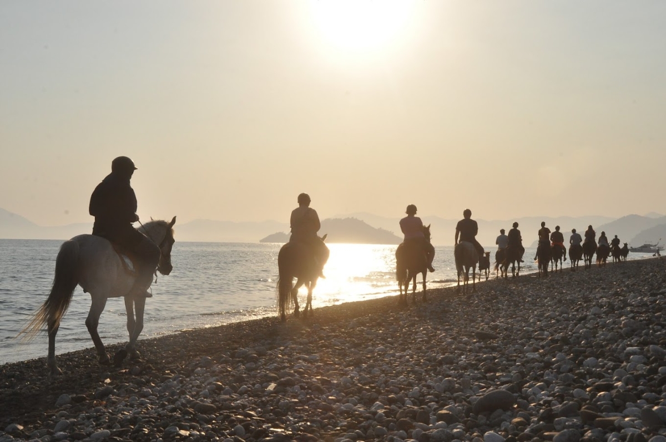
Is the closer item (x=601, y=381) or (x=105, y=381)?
(x=601, y=381)

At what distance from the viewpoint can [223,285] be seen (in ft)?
125

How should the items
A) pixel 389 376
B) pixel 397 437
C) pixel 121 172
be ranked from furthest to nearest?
pixel 121 172, pixel 389 376, pixel 397 437

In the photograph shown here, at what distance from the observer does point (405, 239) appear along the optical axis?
55.2 ft

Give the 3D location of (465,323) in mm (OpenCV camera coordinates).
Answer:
(2879, 2233, 11969)

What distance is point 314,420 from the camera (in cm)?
578

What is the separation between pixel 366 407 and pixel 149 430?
232 centimetres

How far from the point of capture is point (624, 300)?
12.0m

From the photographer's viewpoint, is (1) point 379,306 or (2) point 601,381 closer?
(2) point 601,381

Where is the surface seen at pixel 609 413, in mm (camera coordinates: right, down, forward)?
(2497, 1746, 4977)

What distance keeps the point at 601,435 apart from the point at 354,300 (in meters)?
21.8

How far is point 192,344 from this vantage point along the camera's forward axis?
11.4 m

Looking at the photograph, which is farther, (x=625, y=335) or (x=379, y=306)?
(x=379, y=306)

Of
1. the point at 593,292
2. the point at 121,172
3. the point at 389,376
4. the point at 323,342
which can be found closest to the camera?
the point at 389,376

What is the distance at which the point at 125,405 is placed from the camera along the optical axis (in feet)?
21.0

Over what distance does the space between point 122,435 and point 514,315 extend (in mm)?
9446

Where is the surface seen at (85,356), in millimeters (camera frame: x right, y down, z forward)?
(-4679, 2573, 10414)

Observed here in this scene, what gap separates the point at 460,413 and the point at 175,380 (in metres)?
4.03

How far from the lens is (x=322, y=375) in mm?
7641

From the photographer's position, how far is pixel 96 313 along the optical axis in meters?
8.36

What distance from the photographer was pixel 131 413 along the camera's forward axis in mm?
6039

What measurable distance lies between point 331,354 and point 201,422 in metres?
3.58

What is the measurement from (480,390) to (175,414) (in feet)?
11.4
